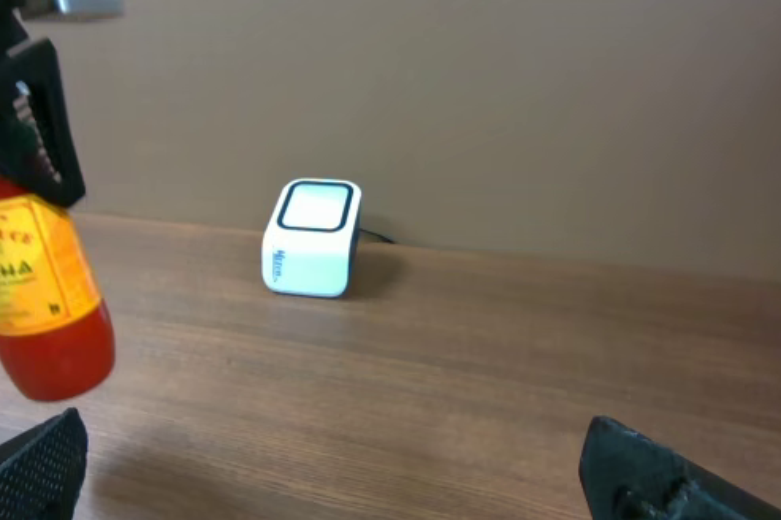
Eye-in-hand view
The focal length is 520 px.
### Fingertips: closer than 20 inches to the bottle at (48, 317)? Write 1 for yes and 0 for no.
1

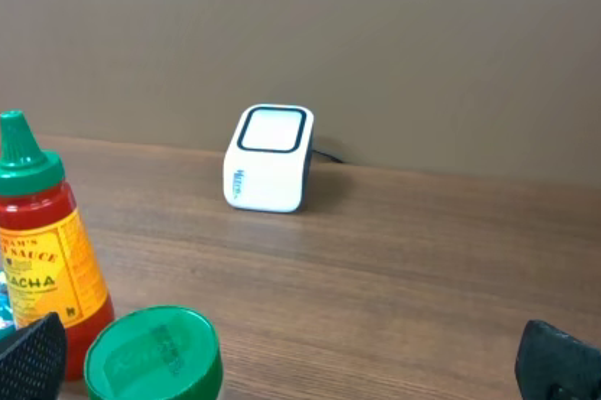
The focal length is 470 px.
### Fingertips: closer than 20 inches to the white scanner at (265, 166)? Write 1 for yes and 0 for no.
1

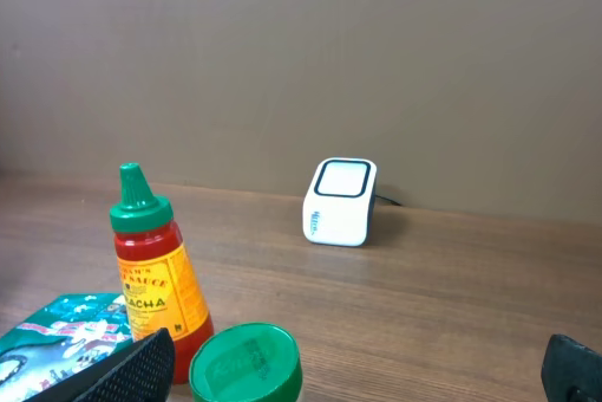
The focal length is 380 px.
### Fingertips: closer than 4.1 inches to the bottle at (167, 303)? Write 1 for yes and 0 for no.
0

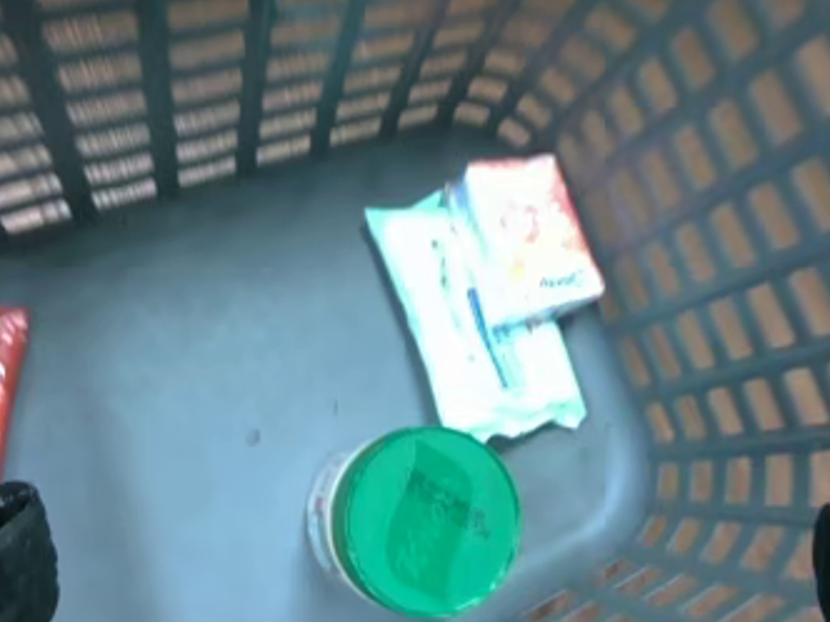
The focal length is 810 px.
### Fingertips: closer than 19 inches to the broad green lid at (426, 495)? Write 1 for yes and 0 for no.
1

